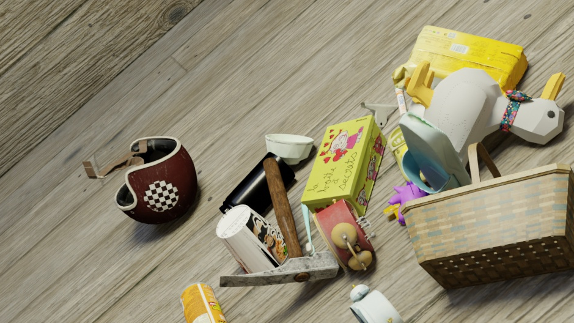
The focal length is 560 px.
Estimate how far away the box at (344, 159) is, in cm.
118.1
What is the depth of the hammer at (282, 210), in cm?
109.4
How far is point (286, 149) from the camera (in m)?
1.319
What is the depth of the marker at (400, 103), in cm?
129.1
